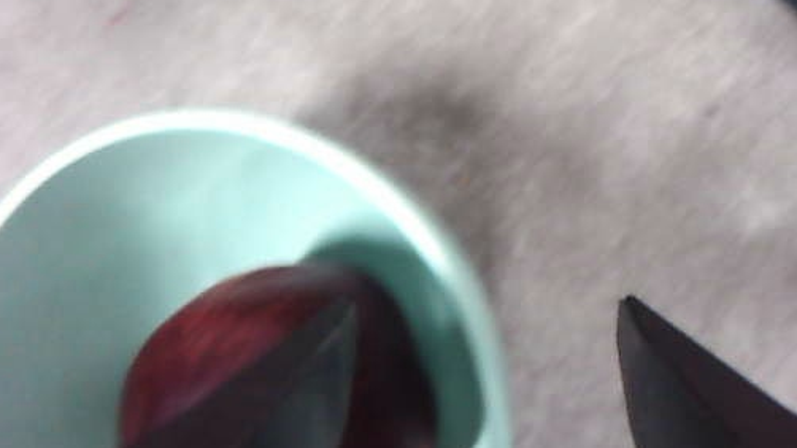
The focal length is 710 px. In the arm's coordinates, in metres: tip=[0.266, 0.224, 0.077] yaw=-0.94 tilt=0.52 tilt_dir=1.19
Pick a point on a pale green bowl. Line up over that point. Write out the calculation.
Pale green bowl: at (164, 204)
Where the gripper would land: (488, 322)
Error right in the picture ~ -0.079 m
Error up in the picture ~ 0.019 m
Picture right, in the arm's axes = (cos(yaw), sin(yaw)) = (cos(-0.94), sin(-0.94)) = (0.590, -0.808)
Picture up, in the arm's axes = (-sin(yaw), cos(yaw)) = (0.808, 0.590)
Move = error right * picture right + error up * picture up = -0.079 * (0.590, -0.808) + 0.019 * (0.808, 0.590) = (-0.031, 0.075) m
New position = tip + move = (0.266, 0.224) + (-0.031, 0.075) = (0.235, 0.299) m
Length of the move = sqrt((-0.031)**2 + 0.075**2) = 0.081 m
Lined up already (within 0.02 m)? 0.081 >= 0.02, so no
